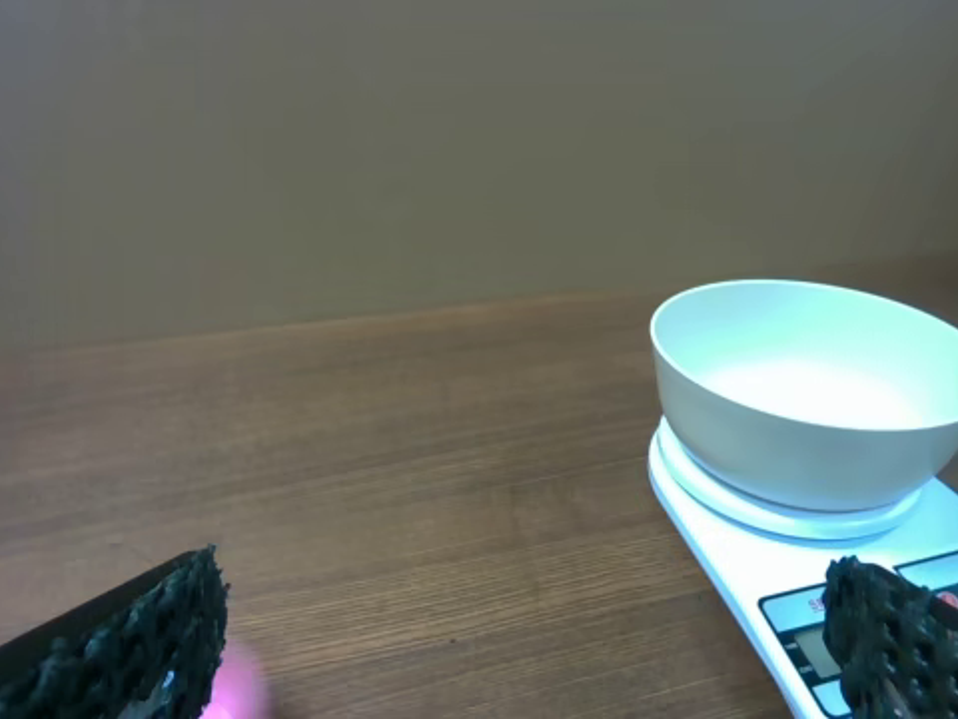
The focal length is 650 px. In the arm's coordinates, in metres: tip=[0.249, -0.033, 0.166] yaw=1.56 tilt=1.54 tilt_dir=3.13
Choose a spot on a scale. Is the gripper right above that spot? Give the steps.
Scale: pixel (767, 546)
Where the gripper would land: below the picture
Gap right in the picture ≈ 0.107 m
Gap up in the picture ≈ 0.167 m
Picture right, in the arm's axes = (cos(yaw), sin(yaw)) = (cos(1.56), sin(1.56)) = (0.011, 1.000)
Picture up, in the arm's axes = (-sin(yaw), cos(yaw)) = (-1.000, 0.011)
Move = gap right × picture right + gap up × picture up = 0.107 × (0.011, 1.000) + 0.167 × (-1.000, 0.011) = (-0.166, 0.109) m
Goal = tip + move = (0.249, -0.033) + (-0.166, 0.109) = (0.083, 0.076) m
Length of the move = √((-0.166)² + 0.109²) = 0.199 m
Lined up (within 0.02 m)? 0.199 ≥ 0.02, so no
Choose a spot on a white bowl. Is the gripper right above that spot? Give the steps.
White bowl: pixel (829, 390)
Where the gripper would land: below the picture
Gap right in the picture ≈ 0.174 m
Gap up in the picture ≈ 0.275 m
Picture right, in the arm's axes = (cos(yaw), sin(yaw)) = (cos(1.56), sin(1.56)) = (0.011, 1.000)
Picture up, in the arm's axes = (-sin(yaw), cos(yaw)) = (-1.000, 0.011)
Move = gap right × picture right + gap up × picture up = 0.174 × (0.011, 1.000) + 0.275 × (-1.000, 0.011) = (-0.273, 0.177) m
Goal = tip + move = (0.249, -0.033) + (-0.273, 0.177) = (-0.024, 0.144) m
Length of the move = √((-0.273)² + 0.177²) = 0.325 m
Lined up (within 0.02 m)? 0.325 ≥ 0.02, so no
